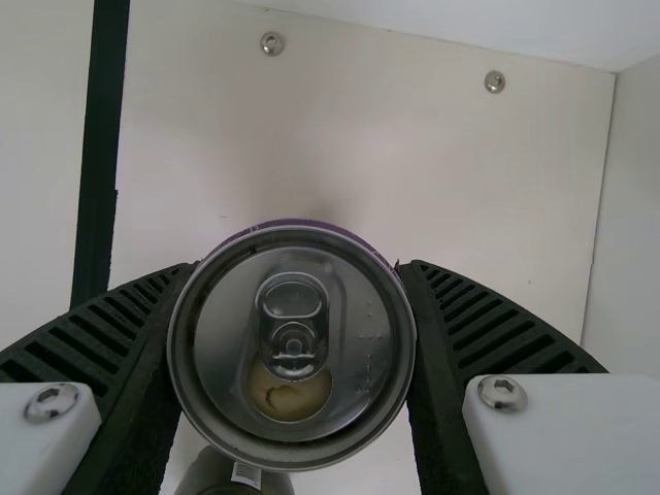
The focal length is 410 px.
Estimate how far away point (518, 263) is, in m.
0.259
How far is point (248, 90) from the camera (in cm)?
23.2
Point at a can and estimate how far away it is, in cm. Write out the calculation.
Pixel: (292, 337)
Edges: (291, 220), (291, 470)
Size in pixels = 470 - 220 = 250 px
True size ≈ 5.3 cm
Depth = focal length · true size / size in pixels = 410 · 5.3 / 250 = 8.7 cm
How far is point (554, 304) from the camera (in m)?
0.264
